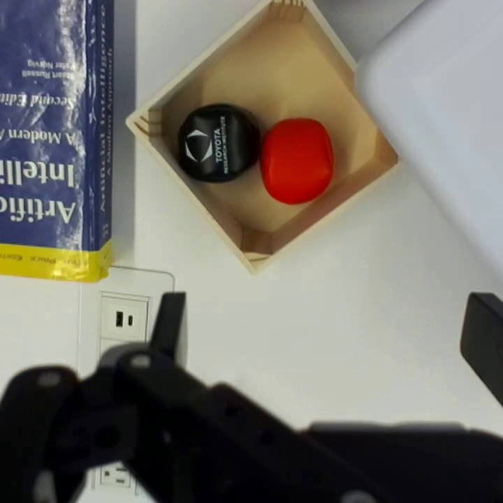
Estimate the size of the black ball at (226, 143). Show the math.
True size ≈ 5.1 cm
Edges: (178, 143), (259, 143)
Size in pixels = 259 - 178 = 81 px
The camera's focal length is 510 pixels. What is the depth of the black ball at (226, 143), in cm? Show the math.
Depth = focal length × true size / size in pixels = 510 × 5.1 / 81 = 32.1 cm
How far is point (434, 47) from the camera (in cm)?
24.0
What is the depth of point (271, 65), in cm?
35.6
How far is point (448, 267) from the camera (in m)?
0.39
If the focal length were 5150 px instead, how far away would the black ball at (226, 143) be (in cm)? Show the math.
Depth = focal length × true size / size in pixels = 5150 × 5.1 / 81 = 324.3 cm
